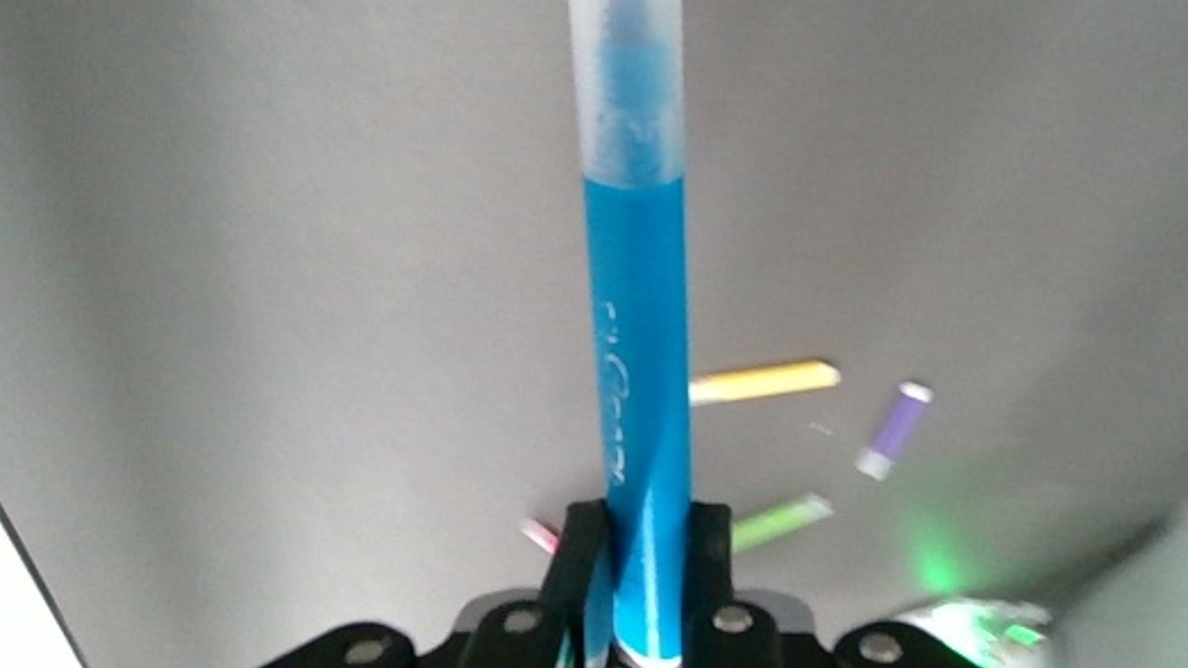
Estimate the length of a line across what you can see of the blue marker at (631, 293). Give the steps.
Real size: about 1.4 cm
Endpoints: (593, 295), (684, 292)
Size in the image = sqrt((684 - 593)^2 + (295 - 292)^2) = 91 px
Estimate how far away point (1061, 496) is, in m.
1.008
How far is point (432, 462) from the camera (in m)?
0.772
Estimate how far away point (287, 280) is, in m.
0.590
